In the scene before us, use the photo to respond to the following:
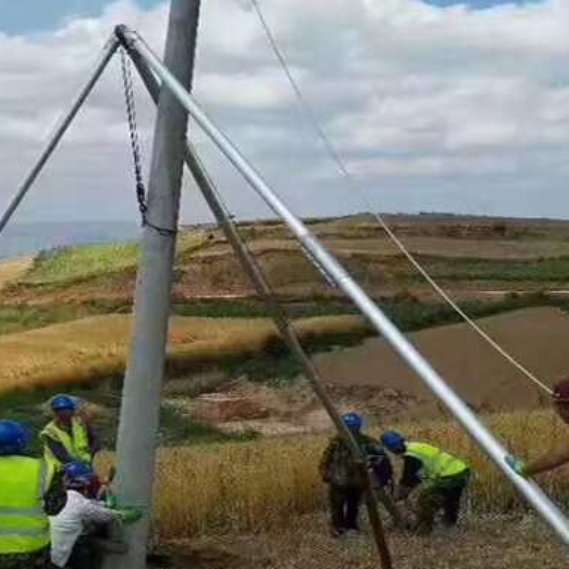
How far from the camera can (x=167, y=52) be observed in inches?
359

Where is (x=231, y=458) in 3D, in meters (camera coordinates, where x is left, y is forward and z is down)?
(0.70, 14.90, 2.25)

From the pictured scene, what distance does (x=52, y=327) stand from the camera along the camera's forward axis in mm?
56816

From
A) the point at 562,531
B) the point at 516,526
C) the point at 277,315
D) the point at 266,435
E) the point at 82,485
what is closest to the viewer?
the point at 562,531

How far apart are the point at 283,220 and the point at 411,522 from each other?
6.21 meters

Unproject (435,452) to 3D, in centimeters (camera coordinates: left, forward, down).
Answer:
(-153, 1202, 172)

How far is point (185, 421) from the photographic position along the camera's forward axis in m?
35.1

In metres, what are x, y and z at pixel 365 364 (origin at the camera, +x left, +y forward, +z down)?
(-2.86, 41.20, 2.82)

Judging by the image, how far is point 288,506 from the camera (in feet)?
41.6

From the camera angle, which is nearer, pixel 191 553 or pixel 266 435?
pixel 191 553

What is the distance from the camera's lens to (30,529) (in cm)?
763

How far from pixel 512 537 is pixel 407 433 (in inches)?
290

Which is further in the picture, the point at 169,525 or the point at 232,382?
the point at 232,382

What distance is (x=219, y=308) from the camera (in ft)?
195

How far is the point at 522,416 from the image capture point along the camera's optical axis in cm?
2074

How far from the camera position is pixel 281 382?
136 feet

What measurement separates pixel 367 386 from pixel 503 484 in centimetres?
2493

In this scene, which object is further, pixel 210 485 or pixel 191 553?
pixel 210 485

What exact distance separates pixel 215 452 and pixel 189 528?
18.0ft

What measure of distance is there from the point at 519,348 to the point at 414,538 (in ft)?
100

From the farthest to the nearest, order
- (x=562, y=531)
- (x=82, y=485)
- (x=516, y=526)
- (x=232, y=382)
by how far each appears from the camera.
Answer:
(x=232, y=382) → (x=516, y=526) → (x=82, y=485) → (x=562, y=531)

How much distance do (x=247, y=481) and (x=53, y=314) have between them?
192ft

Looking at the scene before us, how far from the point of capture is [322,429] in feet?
114
